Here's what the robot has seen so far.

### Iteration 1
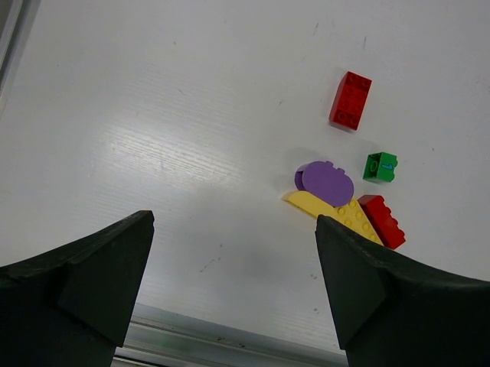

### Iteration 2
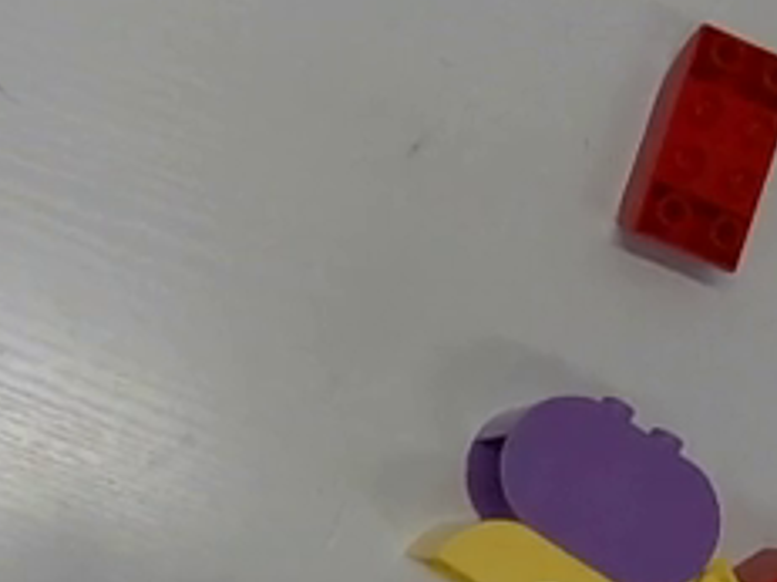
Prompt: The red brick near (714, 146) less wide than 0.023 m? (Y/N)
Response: N.

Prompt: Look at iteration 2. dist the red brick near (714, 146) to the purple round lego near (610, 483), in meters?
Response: Around 0.101 m.

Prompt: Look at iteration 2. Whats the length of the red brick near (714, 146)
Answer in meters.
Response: Around 0.064 m.

